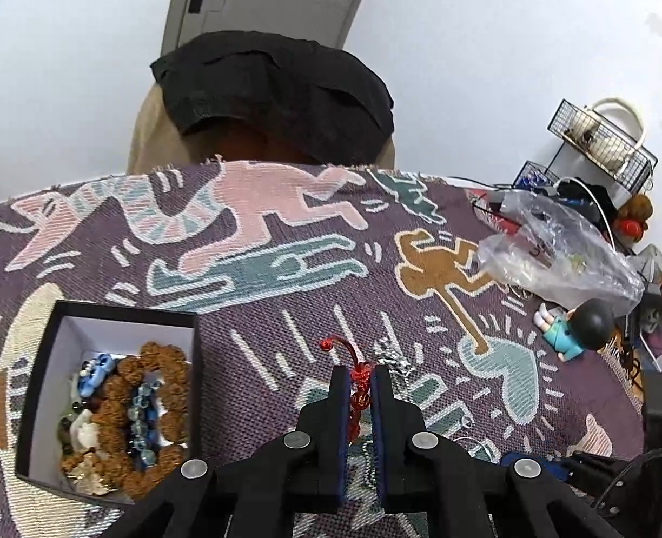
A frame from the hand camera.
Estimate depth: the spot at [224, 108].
~17.9 inches
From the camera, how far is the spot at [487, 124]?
~35.5 inches
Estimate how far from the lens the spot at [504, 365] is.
~11.8 inches
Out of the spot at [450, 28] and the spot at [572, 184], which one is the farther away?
the spot at [450, 28]
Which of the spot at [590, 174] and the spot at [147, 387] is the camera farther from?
the spot at [590, 174]
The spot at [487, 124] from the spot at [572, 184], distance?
~16.2 inches
